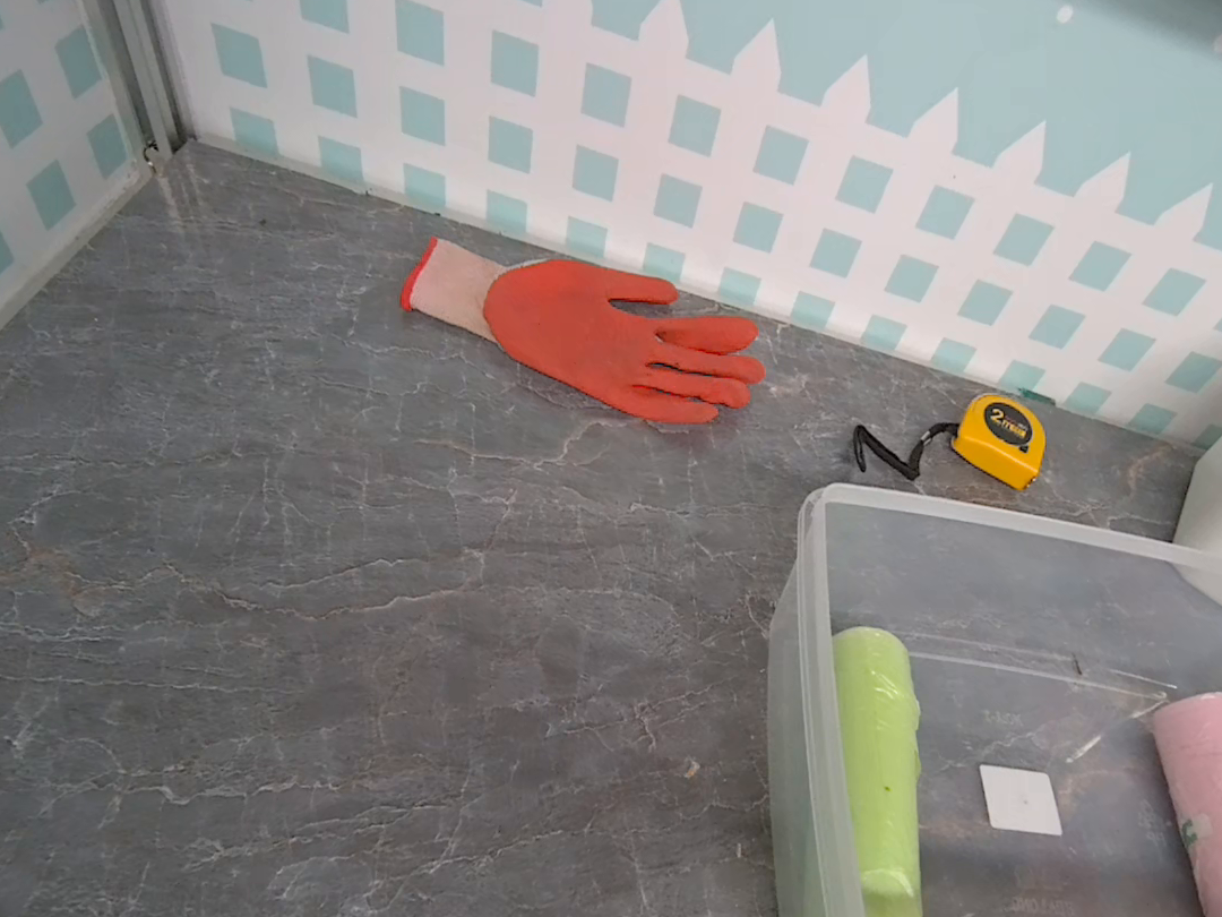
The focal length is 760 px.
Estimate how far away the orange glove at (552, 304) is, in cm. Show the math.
True span ~ 22.4 cm
Opposite edges: (429, 248), (749, 395)
Span in the image = sqrt((749 - 429)**2 + (395 - 248)**2) = 352 px
Depth = focal length * true span / span in the image = 760 * 22.4 / 352 = 48.4 cm
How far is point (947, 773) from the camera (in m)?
0.388
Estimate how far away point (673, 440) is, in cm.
46.8
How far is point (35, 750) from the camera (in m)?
0.294
